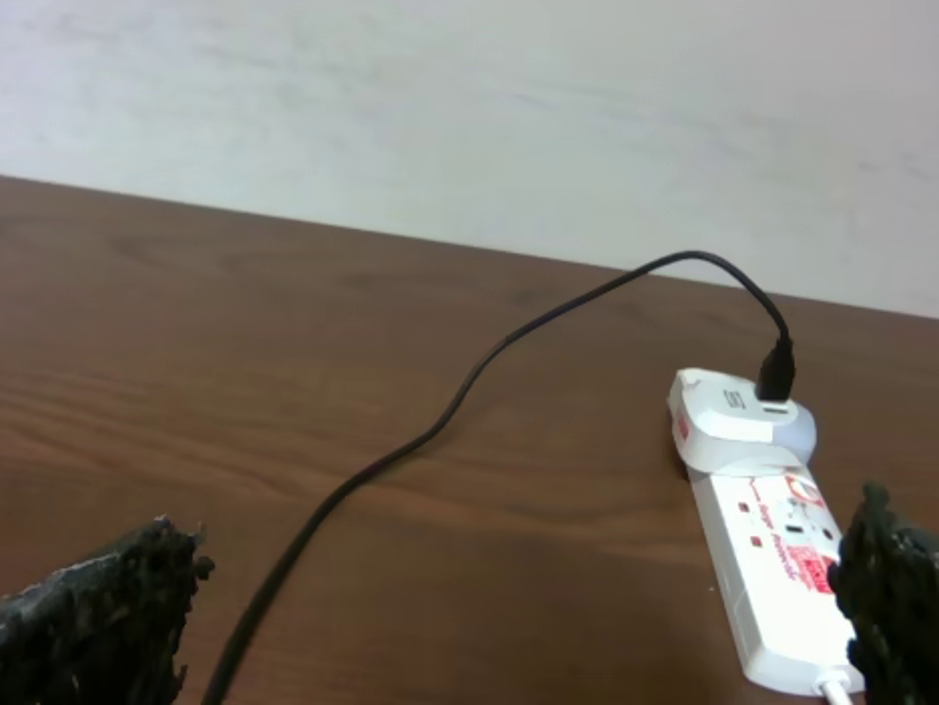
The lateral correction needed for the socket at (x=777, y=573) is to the right.
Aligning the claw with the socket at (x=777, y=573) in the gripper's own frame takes 0.122 m right and 0.142 m down.
